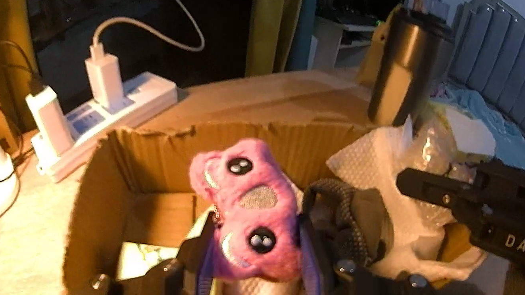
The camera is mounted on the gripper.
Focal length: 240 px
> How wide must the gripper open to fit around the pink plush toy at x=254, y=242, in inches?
~1.4 inches.
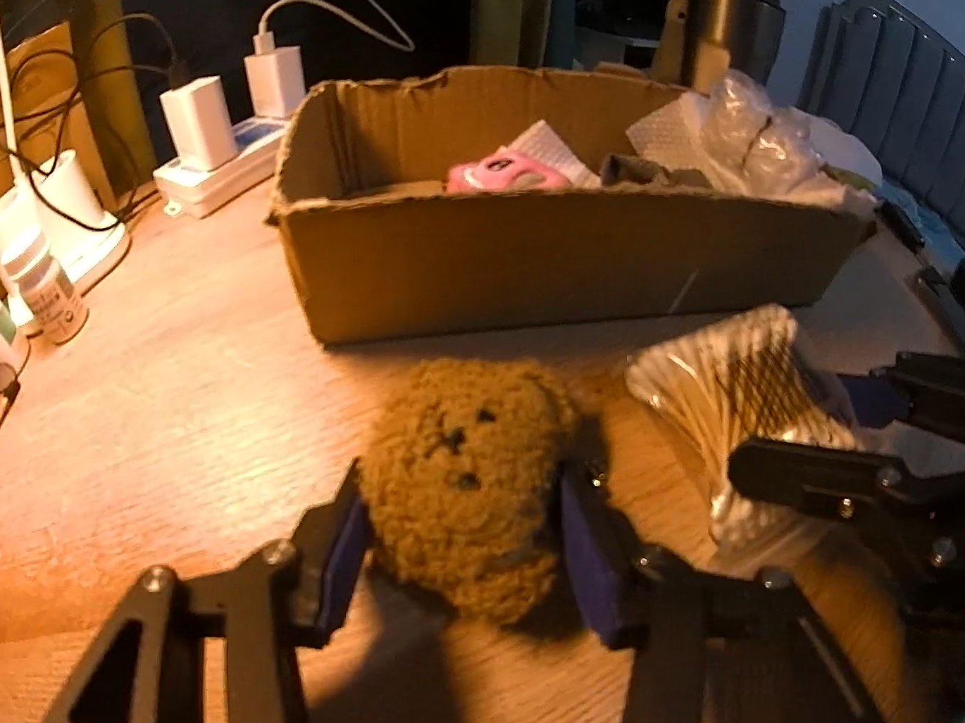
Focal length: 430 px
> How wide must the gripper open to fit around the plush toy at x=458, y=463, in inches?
~1.9 inches.
